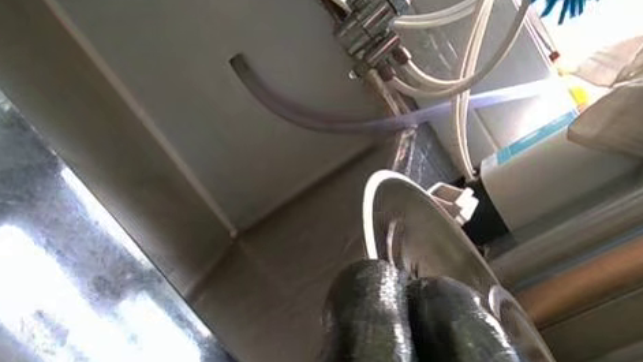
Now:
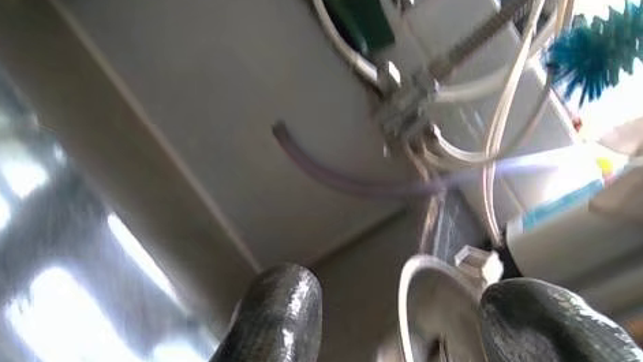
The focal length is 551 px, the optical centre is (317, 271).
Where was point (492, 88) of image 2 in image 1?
[465, 10]
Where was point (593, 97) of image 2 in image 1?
[574, 13]
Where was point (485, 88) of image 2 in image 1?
[458, 10]
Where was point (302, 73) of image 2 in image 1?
out of view
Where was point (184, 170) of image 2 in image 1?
[137, 110]
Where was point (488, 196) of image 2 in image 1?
[461, 130]
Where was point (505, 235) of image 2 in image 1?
[479, 171]
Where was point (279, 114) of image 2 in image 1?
[238, 46]
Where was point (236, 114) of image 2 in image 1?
[190, 45]
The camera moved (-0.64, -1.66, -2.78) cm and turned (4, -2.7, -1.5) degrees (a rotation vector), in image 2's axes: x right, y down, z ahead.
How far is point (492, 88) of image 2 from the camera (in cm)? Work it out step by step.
Match in image 1: (465, 10)
Lens distortion: small
Corrected for the turn = (465, 10) rotated by (-4, 2.7, 1.5) degrees = (495, 57)
Parallax in y = 57 − 88 = -31 px
Pixels from centre = 57 − 271 = -214 px
Depth = (focal length × move down − pixels from centre × move ahead) / parallax = (551 × (-1.66) − (-214) × (-2.78)) / (-31) = (-914.66 − 594.92) / (-31) = -1509.58 / (-31) = 48.7 cm
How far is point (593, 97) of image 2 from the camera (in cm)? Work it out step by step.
Match in image 1: (574, 13)
Lens distortion: small
Corrected for the turn = (574, 13) rotated by (-4, 2.7, 1.5) degrees = (604, 60)
Parallax in y = 60 − 97 = -37 px
Pixels from centre = 60 − 271 = -211 px
Depth = (focal length × move down − pixels from centre × move ahead) / parallax = (551 × (-1.66) − (-211) × (-2.78)) / (-37) = (-914.66 − 586.58) / (-37) = -1501.24 / (-37) = 40.6 cm
